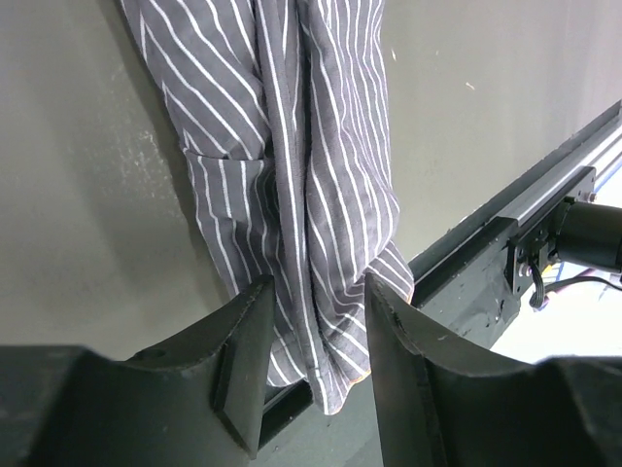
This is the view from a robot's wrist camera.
In three-dimensional space, how far apart are the point at (371, 93) and the point at (500, 420)? -> 0.133 meters.
Say how much deeper the point at (546, 215) sits than the point at (245, 79). -> 0.250 meters.
distance from camera to the point at (211, 387)? -> 0.064 meters.
Find the distance between the point at (500, 420) and the camera. -> 0.042 meters.
Which is at less depth: the point at (371, 93) or the point at (6, 248)? -> The point at (6, 248).
